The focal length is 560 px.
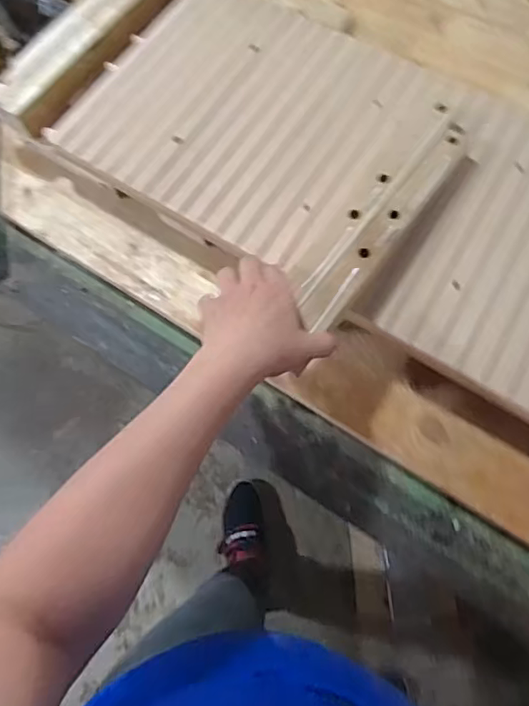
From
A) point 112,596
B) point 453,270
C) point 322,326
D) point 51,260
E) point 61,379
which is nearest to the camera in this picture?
point 112,596

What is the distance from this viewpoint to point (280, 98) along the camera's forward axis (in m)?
0.629

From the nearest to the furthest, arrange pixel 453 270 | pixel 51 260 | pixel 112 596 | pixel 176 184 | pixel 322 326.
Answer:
pixel 112 596 < pixel 322 326 < pixel 453 270 < pixel 176 184 < pixel 51 260

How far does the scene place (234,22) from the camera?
0.659 metres

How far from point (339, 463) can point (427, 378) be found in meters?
0.127

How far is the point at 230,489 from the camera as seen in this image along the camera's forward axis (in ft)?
4.359

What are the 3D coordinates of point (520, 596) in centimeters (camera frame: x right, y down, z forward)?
(23.8, 21.9, 56.4)

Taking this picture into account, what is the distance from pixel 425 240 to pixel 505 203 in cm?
9.8

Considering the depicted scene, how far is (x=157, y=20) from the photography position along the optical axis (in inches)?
26.83

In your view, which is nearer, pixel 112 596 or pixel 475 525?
pixel 112 596

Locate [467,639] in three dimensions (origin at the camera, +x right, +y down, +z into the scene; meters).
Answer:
(0.401, 0.543, 1.209)

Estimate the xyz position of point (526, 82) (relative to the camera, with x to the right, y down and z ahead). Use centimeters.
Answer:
(34.4, -35.2, 67.1)

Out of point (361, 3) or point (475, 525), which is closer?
point (475, 525)

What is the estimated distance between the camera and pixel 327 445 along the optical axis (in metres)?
0.614

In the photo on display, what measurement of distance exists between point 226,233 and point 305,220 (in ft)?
0.280

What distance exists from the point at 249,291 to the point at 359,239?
0.423 feet

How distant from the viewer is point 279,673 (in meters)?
0.421

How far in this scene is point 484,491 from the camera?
0.567m

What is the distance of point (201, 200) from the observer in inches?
23.75

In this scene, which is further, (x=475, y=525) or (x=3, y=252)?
(x=3, y=252)

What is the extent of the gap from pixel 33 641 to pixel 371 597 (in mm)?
1050

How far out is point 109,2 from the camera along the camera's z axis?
2.162ft

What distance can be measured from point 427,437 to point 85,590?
0.356 m
